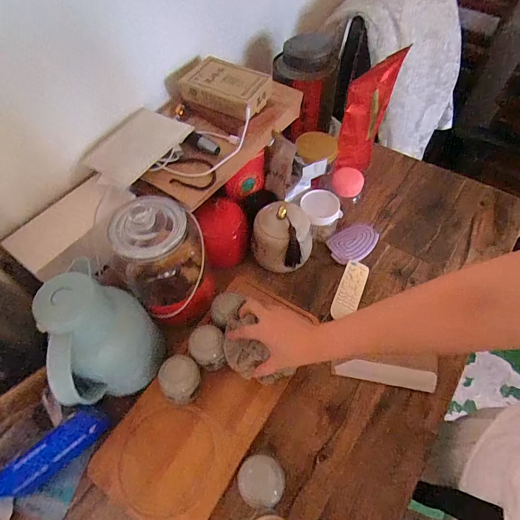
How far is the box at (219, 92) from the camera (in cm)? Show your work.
Endpoints: (181, 77), (265, 104)
Real span ≈ 16.7 cm
Apparent span = √((265 - 181)² + (104 - 77)²) = 88 px
Focal length ≈ 350 px
Distance = focal length · real span / apparent span = 350 · 16.7 / 88 = 66.4 cm
